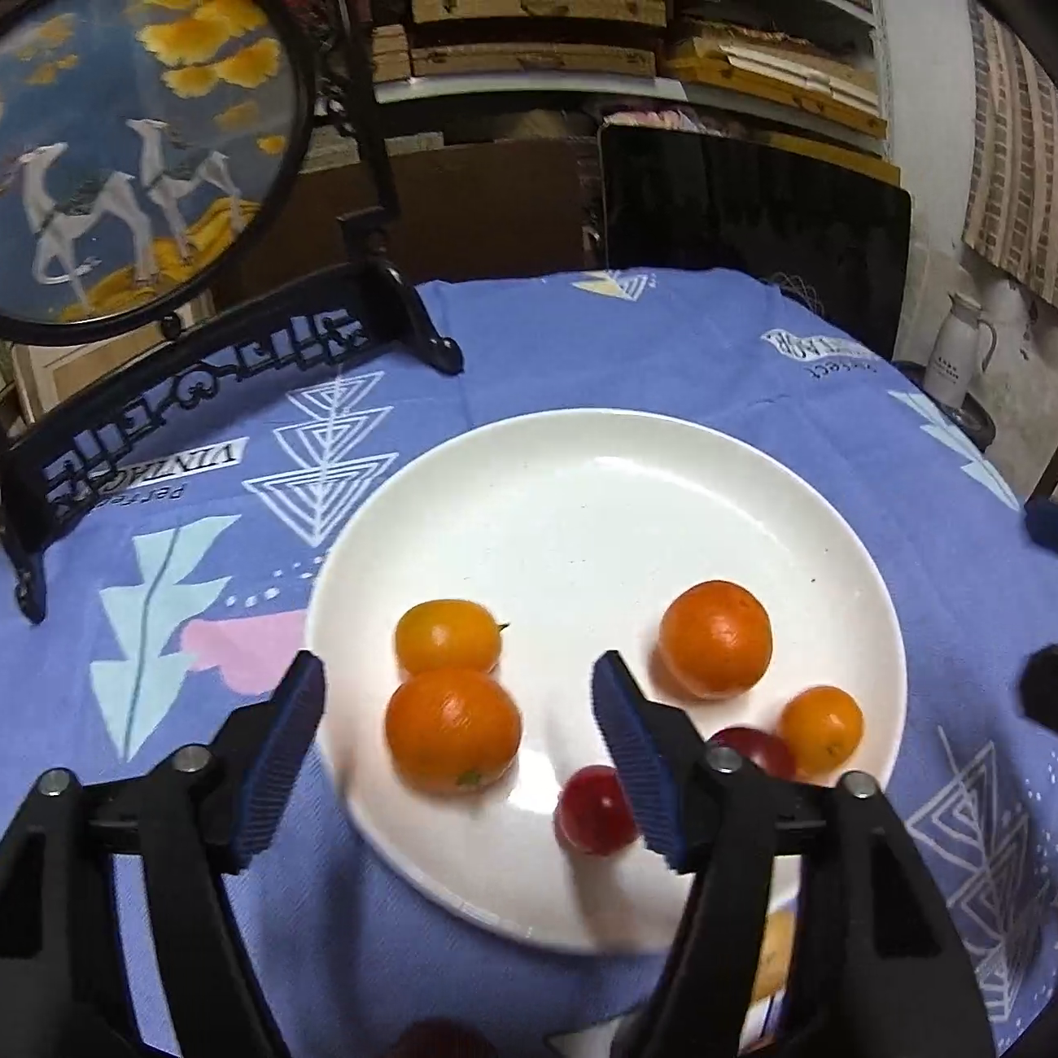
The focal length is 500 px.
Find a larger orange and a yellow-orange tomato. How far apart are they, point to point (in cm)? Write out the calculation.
Larger orange: pixel (454, 731), depth ≈ 14.3 cm
Yellow-orange tomato: pixel (448, 637), depth ≈ 17.4 cm
Offset across the image ≈ 2.3 cm
Depth offset = 17.4 - 14.3 = 3.1 cm
Total distance = sqrt(offset across the image^2 + depth offset^2) = sqrt(2.3^2 + 3.1^2) = 3.9 cm
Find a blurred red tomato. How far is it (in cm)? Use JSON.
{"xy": [592, 810], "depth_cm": 13.1}
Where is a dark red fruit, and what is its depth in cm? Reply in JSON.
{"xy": [762, 745], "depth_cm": 12.7}
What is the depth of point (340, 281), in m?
0.361
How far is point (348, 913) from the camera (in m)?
0.141
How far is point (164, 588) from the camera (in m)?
0.259
